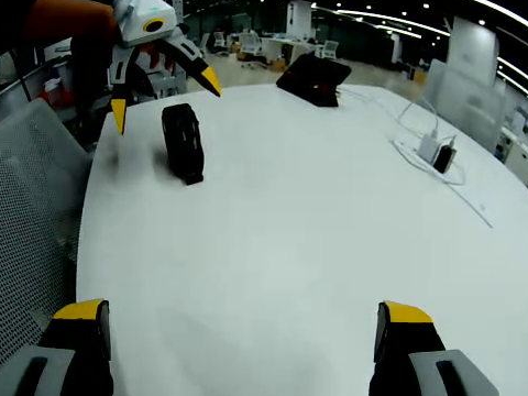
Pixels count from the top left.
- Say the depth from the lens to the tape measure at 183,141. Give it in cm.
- 30.2 cm
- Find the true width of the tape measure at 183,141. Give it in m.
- 0.050 m
